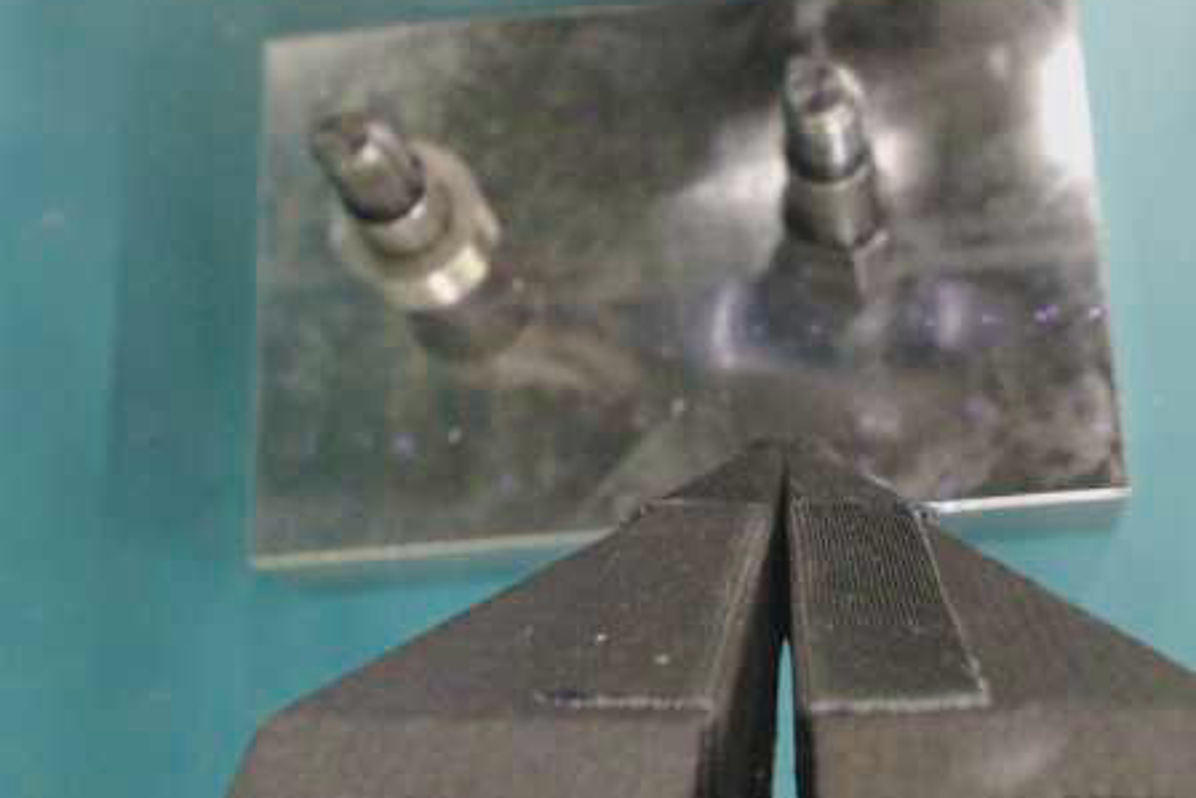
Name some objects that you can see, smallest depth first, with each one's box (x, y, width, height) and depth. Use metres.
metal threaded peg: [782, 56, 88, 125], 0.244 m
metal threaded peg: [310, 112, 141, 144], 0.254 m
metal ring: [331, 141, 168, 171], 0.277 m

